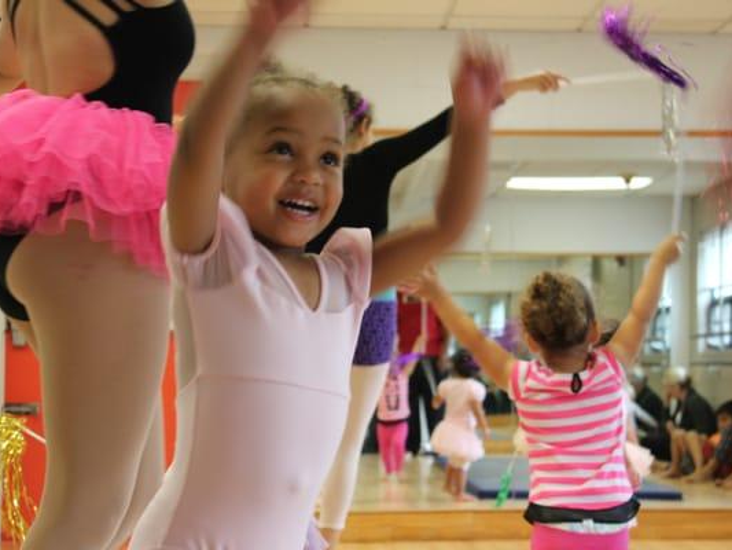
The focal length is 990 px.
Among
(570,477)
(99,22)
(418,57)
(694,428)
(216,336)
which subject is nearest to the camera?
(216,336)

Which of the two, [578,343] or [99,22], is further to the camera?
[578,343]

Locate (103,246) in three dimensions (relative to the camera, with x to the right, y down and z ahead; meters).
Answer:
(-0.31, -0.03, 1.17)

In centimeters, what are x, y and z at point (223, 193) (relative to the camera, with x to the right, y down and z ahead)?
(-15, -9, 106)

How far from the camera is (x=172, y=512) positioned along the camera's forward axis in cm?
97

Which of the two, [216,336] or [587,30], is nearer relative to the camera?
[216,336]

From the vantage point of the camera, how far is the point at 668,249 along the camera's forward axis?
6.25 ft

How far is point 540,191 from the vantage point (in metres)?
5.43

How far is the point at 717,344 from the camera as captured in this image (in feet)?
19.2

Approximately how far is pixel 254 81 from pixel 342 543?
3858 millimetres

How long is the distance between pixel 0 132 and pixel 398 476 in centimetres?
428

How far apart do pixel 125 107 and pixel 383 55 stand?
3.48 m

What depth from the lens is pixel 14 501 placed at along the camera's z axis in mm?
2299

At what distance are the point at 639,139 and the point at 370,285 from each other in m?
4.15

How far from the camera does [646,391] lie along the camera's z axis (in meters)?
5.98

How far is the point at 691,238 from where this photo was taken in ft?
17.9

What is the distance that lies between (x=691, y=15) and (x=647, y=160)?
3.01ft

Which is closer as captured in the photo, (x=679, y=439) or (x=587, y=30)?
(x=587, y=30)

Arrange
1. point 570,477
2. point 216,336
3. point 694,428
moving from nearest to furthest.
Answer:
point 216,336 → point 570,477 → point 694,428

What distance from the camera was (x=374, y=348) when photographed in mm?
1991

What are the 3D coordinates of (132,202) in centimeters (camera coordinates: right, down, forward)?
(-28, -9, 120)

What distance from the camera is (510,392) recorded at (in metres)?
2.08

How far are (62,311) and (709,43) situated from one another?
418cm
